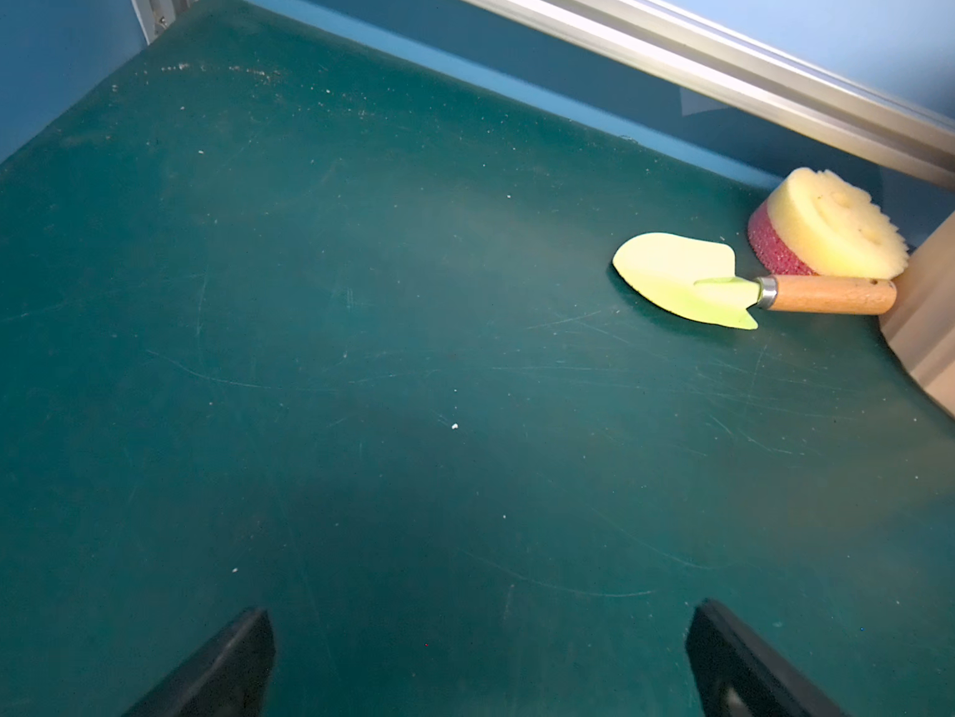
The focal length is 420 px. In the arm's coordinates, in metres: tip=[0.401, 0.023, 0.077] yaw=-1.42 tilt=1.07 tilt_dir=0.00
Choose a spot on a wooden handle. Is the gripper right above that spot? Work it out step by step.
Wooden handle: pixel (814, 293)
Where the gripper would land: (432, 634)
Offset right in the picture ≈ 0.237 m
Offset up in the picture ≈ 0.179 m
Picture right, in the arm's axes = (cos(yaw), sin(yaw)) = (cos(-1.42), sin(-1.42)) = (0.150, -0.989)
Picture up, in the arm's axes = (-sin(yaw), cos(yaw)) = (0.989, 0.150)
Move = offset right × picture right + offset up × picture up = 0.237 × (0.150, -0.989) + 0.179 × (0.989, 0.150) = (0.213, -0.208) m
Goal = tip + move = (0.401, 0.023) + (0.213, -0.208) = (0.614, -0.185) m
Distance to move = √(0.213² + (-0.208)²) = 0.298 m
Lined up (within 0.02 m)? 0.298 ≥ 0.02, so no
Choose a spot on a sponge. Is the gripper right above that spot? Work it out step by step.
Sponge: pixel (819, 228)
Where the gripper would land: (432, 634)
Offset right in the picture ≈ 0.242 m
Offset up in the picture ≈ 0.219 m
Picture right, in the arm's axes = (cos(yaw), sin(yaw)) = (cos(-1.42), sin(-1.42)) = (0.150, -0.989)
Picture up, in the arm's axes = (-sin(yaw), cos(yaw)) = (0.989, 0.150)
Move = offset right × picture right + offset up × picture up = 0.242 × (0.150, -0.989) + 0.219 × (0.989, 0.150) = (0.253, -0.206) m
Goal = tip + move = (0.401, 0.023) + (0.253, -0.206) = (0.654, -0.183) m
Distance to move = √(0.253² + (-0.206)²) = 0.326 m
Lined up (within 0.02 m)? 0.326 ≥ 0.02, so no
